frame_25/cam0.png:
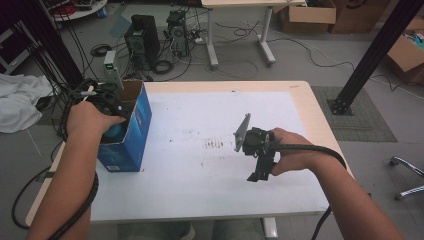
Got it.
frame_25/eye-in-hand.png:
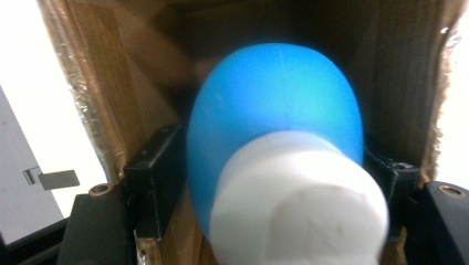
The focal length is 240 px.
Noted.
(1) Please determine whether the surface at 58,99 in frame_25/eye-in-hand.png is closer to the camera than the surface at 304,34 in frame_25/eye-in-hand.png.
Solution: no
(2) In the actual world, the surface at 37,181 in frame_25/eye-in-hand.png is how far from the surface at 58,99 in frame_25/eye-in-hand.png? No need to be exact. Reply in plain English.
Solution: Around 5 inches, point to point.
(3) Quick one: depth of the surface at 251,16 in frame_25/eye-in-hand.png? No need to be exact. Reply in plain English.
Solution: About 8 inches from the camera.
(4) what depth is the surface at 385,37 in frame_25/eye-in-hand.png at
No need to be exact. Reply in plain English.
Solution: The depth is 3 inches.
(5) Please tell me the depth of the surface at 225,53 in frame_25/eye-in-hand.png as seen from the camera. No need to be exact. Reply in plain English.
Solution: It's about 8 inches away.
